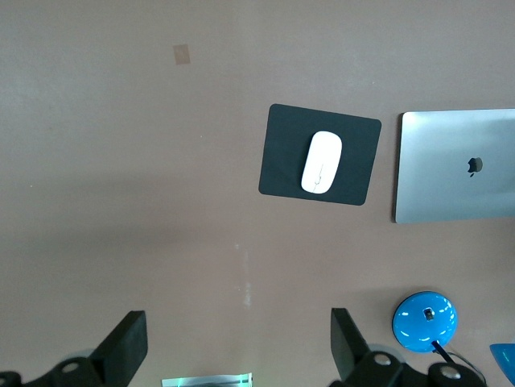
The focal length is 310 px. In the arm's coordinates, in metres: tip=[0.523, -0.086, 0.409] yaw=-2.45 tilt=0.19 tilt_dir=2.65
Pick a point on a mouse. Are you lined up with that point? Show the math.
Mouse: pixel (324, 153)
Where the gripper would land: (237, 172)
Offset right in the picture ~ 0.155 m
Offset up in the picture ~ 0.032 m
Picture right, in the arm's axes = (cos(yaw), sin(yaw)) = (cos(-2.45), sin(-2.45)) = (-0.770, -0.638)
Picture up, in the arm's axes = (-sin(yaw), cos(yaw)) = (0.638, -0.770)
Move = offset right * picture right + offset up * picture up = 0.155 * (-0.770, -0.638) + 0.032 * (0.638, -0.770) = (-0.099, -0.124) m
New position = tip + move = (0.523, -0.086) + (-0.099, -0.124) = (0.424, -0.210) m
Distance to move = sqrt((-0.099)**2 + (-0.124)**2) = 0.159 m
Lined up (within 0.02 m)? 0.159 >= 0.02, so no
